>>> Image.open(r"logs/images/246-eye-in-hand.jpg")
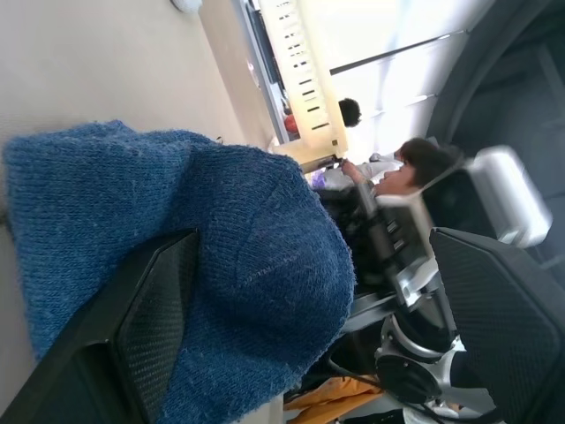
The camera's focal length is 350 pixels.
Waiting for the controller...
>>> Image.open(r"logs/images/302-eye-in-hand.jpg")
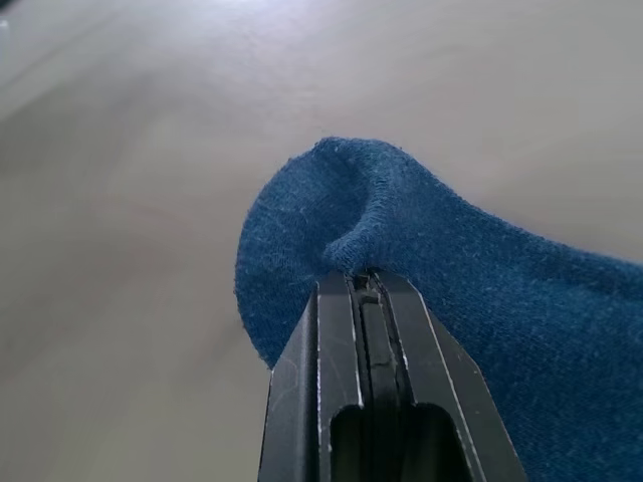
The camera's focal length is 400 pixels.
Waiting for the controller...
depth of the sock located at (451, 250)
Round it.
Approx. 11 centimeters.
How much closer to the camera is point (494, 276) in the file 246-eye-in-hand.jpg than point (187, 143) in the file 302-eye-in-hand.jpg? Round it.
15 centimeters.
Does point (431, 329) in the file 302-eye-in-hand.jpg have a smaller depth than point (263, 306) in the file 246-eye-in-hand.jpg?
Yes.
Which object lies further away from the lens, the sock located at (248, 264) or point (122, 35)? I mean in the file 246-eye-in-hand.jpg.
Point (122, 35).
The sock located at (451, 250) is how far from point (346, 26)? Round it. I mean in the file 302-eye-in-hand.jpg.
Approx. 17 centimeters.
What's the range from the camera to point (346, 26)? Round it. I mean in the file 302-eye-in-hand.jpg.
Approx. 23 centimeters.
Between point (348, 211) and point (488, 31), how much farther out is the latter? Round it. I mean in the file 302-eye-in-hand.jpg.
Approx. 7 centimeters.
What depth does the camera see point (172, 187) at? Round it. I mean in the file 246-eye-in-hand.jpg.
Approx. 10 centimeters.
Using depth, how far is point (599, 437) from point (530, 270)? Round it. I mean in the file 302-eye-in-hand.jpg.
Approx. 4 centimeters.
